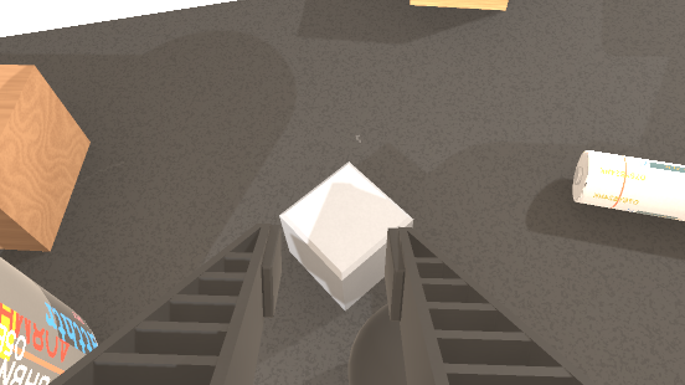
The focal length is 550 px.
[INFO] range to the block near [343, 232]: 6.5 inches
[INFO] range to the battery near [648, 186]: 7.2 inches
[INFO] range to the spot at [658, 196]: 7.2 inches
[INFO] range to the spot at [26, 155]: 7.2 inches
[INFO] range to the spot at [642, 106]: 8.7 inches
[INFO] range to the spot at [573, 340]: 6.9 inches
